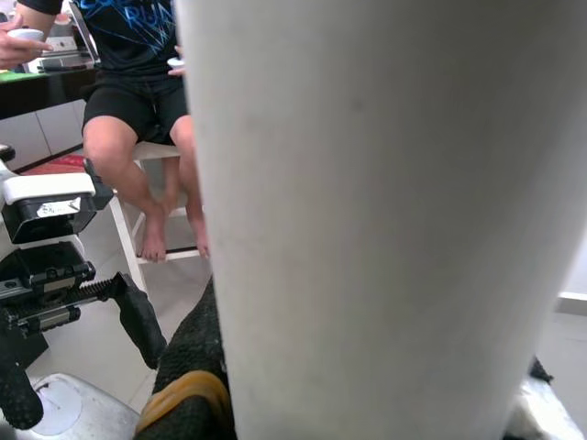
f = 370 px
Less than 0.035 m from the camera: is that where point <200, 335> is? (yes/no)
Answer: no
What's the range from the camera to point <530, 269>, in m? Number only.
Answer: 0.055
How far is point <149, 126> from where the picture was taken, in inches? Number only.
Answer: 40.4
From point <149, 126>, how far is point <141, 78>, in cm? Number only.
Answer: 12.8
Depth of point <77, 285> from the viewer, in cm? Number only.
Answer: 25.4
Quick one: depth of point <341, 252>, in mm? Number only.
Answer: 54
